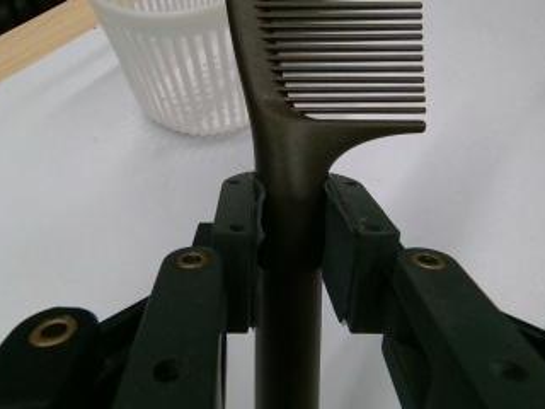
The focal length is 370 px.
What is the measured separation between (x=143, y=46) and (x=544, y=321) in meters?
0.241

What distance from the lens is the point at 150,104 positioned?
23.0cm

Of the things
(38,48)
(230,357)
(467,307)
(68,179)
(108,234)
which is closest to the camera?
(467,307)

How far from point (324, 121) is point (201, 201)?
136 millimetres

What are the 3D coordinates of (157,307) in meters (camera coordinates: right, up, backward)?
(-0.019, -0.017, -0.060)

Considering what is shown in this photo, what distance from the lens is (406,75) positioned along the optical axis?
0.101 meters

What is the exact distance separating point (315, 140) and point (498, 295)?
152 mm

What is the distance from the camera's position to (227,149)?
0.241 m

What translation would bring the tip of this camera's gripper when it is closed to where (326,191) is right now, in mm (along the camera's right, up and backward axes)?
(7, 5, 12)

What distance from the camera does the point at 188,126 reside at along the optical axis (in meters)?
0.237

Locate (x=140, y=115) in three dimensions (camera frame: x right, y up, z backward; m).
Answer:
(-0.094, 0.064, -0.261)

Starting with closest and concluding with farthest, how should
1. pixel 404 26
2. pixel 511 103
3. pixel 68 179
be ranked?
pixel 404 26, pixel 68 179, pixel 511 103

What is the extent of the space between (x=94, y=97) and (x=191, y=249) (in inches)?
9.57

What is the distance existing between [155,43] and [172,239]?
103 mm

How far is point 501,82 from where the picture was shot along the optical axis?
27.4cm

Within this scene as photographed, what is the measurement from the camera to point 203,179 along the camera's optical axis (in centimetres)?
22.8

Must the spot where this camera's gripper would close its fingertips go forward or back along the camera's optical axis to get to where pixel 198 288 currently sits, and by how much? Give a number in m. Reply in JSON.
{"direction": "back", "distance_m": 0.047}

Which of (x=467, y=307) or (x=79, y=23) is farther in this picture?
(x=79, y=23)

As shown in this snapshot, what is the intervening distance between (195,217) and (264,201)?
0.121 meters

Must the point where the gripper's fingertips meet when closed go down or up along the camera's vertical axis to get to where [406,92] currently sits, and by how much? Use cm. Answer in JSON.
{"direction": "up", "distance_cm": 3.2}

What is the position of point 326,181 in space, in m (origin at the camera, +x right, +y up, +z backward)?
(0.015, 0.006, -0.102)

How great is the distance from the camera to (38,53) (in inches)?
13.19

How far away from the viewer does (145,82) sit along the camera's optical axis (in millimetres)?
213

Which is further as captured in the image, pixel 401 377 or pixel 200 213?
pixel 200 213

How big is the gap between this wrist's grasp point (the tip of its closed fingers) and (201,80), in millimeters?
123

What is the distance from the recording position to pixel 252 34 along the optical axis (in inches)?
3.94

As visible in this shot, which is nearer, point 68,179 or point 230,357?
point 230,357
